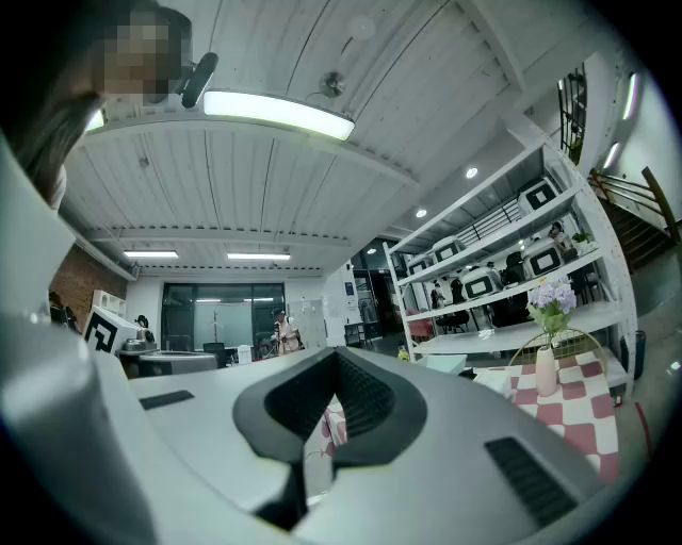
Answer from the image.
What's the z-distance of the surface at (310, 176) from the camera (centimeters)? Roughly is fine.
About 195cm
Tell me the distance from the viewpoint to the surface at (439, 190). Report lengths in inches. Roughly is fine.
About 179in
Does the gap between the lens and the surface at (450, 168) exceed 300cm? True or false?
False
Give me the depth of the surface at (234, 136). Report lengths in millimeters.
About 1222mm
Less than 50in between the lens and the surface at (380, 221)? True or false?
False
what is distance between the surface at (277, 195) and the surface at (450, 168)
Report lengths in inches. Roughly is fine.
About 97in
